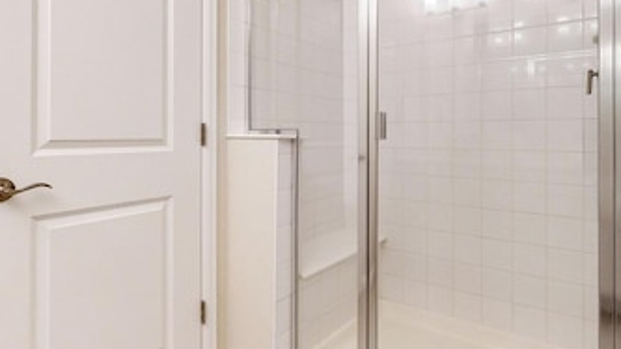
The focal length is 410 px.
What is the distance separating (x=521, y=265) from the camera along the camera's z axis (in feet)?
5.47

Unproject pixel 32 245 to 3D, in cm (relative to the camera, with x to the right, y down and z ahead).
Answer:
(-73, 18, 120)

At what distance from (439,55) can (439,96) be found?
0.58 feet

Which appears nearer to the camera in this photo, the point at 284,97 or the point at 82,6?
the point at 82,6

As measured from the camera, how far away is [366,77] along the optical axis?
4.67 ft

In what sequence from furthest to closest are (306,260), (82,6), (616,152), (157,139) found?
(306,260)
(157,139)
(82,6)
(616,152)

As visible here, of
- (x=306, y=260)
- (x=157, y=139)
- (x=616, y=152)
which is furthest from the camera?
(x=306, y=260)

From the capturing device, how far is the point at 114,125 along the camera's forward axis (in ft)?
4.34

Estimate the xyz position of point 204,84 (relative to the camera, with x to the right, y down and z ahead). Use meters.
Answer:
(-0.38, -0.35, 1.56)

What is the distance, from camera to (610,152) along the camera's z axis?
0.99 meters

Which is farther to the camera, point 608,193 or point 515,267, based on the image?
point 515,267

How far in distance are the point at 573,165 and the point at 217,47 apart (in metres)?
1.41

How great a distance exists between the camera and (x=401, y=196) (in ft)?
5.54

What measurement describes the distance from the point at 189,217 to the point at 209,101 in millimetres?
431

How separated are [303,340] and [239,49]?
3.89 feet

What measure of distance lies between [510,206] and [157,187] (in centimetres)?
136

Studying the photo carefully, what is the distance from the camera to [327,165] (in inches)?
68.6

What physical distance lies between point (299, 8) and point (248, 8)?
0.79 feet

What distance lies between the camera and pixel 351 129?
1.58 metres

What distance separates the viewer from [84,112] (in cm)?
126

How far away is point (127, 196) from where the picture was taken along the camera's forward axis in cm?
139

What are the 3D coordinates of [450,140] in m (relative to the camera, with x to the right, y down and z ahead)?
(0.61, -0.15, 1.69)

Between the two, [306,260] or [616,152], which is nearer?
[616,152]
